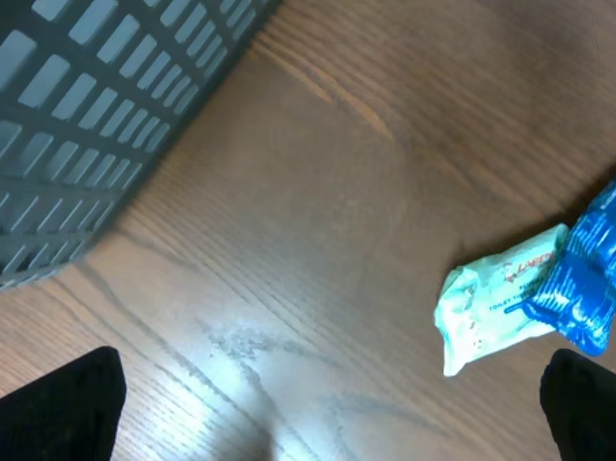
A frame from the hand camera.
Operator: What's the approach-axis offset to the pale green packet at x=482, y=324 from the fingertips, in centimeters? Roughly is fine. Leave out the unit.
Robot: 19
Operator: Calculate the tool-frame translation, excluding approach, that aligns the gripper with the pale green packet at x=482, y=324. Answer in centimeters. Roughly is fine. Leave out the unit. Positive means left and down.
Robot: [-11, 14]
